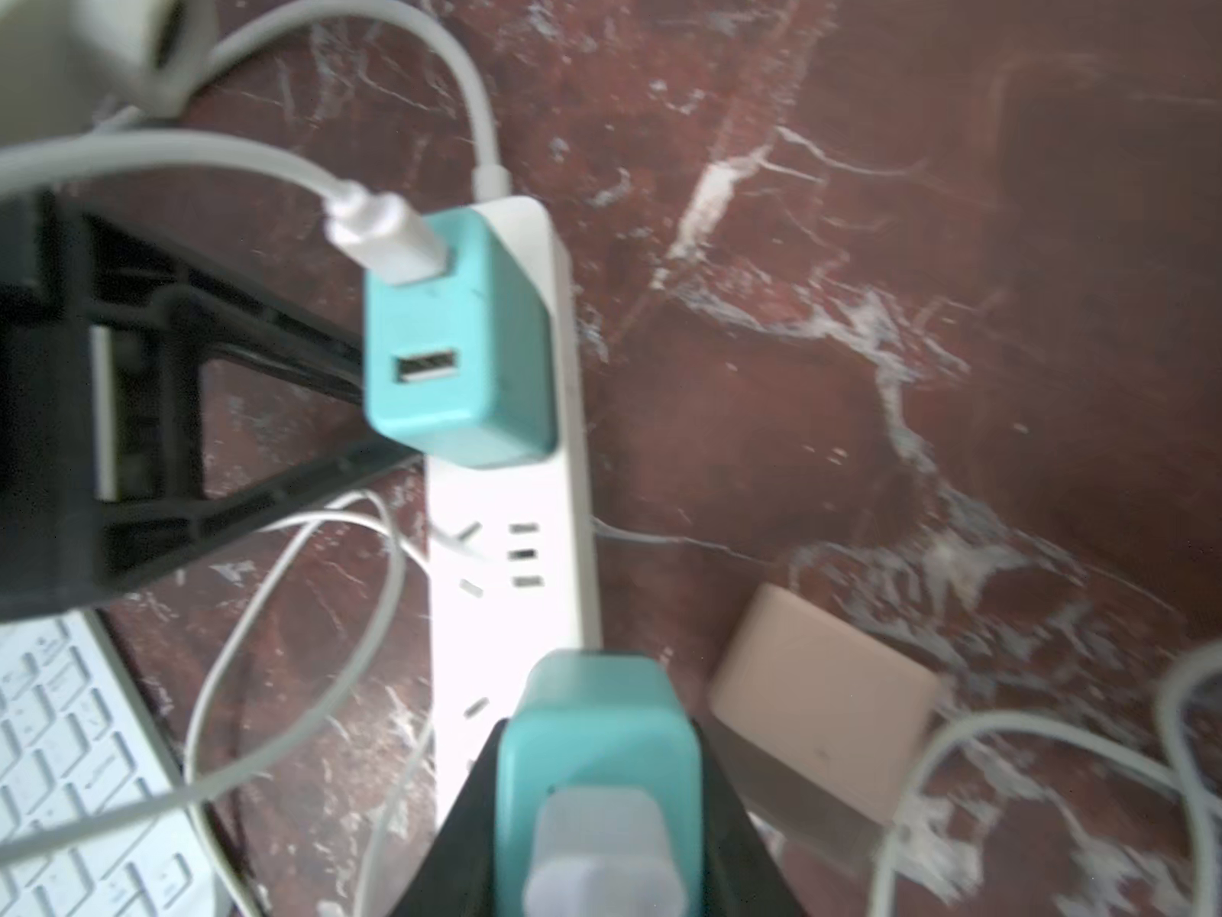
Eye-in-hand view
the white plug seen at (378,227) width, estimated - 1.3cm
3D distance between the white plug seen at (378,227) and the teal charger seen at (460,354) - 2.3cm
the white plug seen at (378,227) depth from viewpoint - 8.3cm
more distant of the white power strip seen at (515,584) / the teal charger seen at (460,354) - the white power strip
